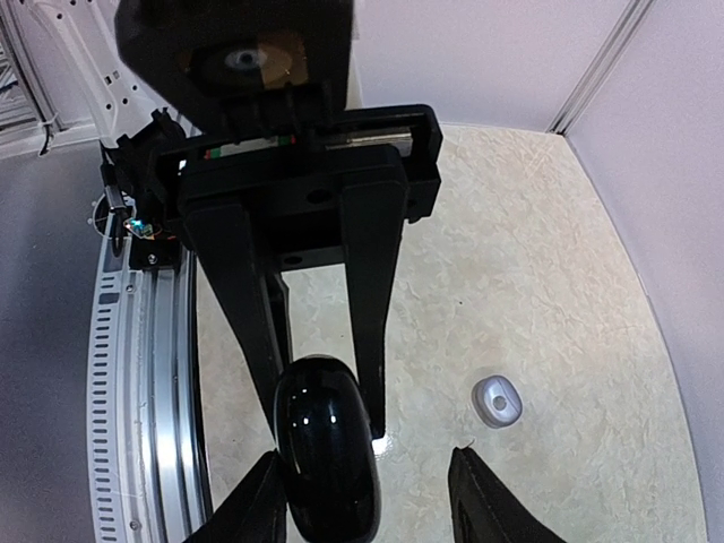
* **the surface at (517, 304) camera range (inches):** 19.6
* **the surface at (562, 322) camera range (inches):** 19.6
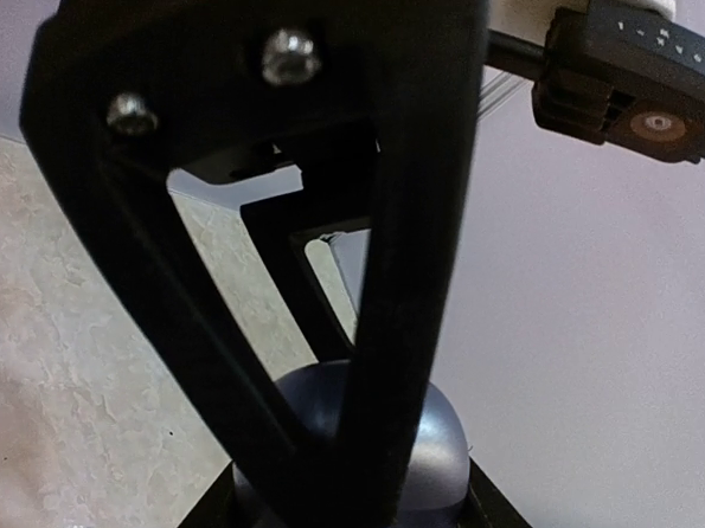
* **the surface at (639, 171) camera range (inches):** 18.6
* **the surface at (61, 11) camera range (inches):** 1.5
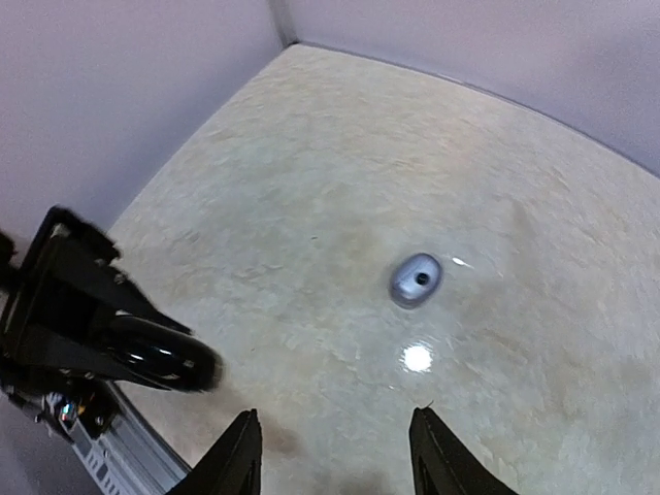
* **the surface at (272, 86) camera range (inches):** 24.7
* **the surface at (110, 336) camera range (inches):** 5.0
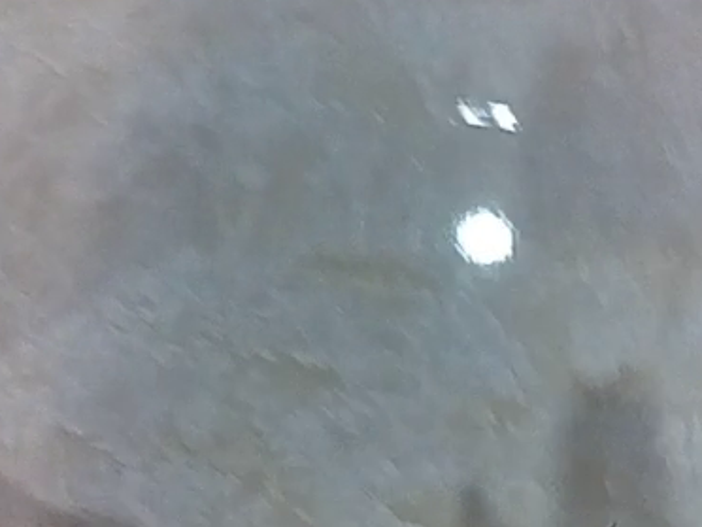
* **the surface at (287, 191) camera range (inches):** 12.1
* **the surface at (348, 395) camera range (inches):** 11.3
